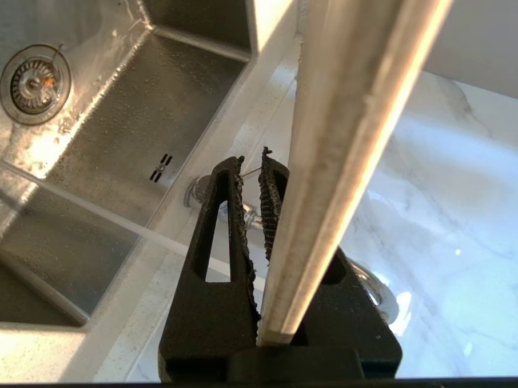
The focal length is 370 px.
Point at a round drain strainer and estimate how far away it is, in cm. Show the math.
Pixel: (35, 78)
Opposite edges: (35, 45), (35, 124)
Apparent span = 124 − 45 = 79 px
Physical span ≈ 10.7 cm
Distance = focal length × physical span ÷ apparent span = 370 × 10.7 ÷ 79 = 50.1 cm
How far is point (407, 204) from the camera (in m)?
0.613
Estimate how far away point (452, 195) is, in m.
0.611
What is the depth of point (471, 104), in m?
0.671
